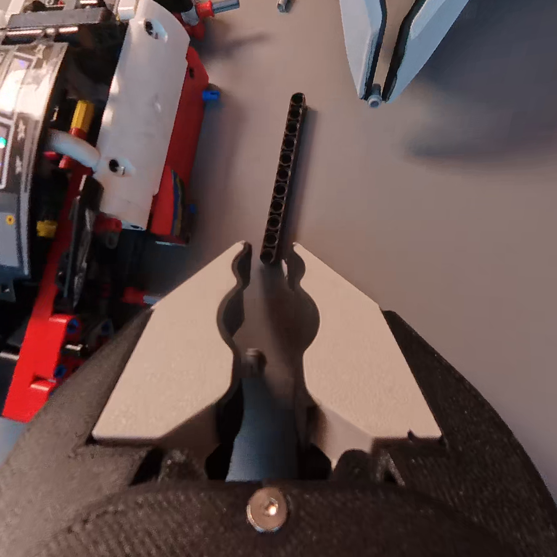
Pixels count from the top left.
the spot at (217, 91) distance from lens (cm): 17.8
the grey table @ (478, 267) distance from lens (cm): 14.2
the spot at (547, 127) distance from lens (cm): 14.9
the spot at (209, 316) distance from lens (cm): 9.3
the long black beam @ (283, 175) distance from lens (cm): 16.3
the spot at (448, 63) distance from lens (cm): 16.3
